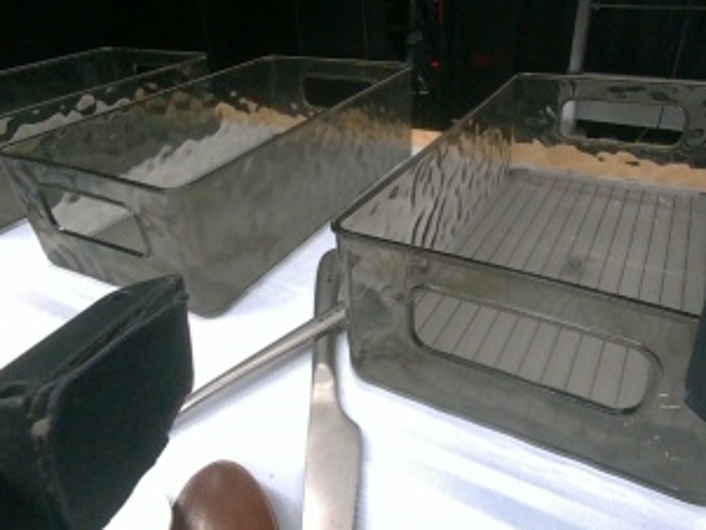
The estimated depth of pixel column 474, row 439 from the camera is 0.199 m.
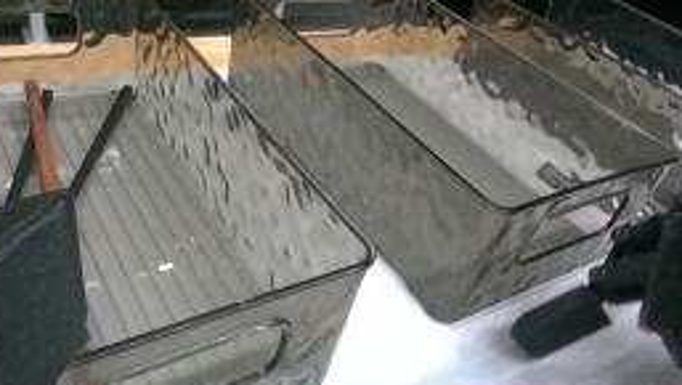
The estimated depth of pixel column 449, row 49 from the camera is 0.448 m.
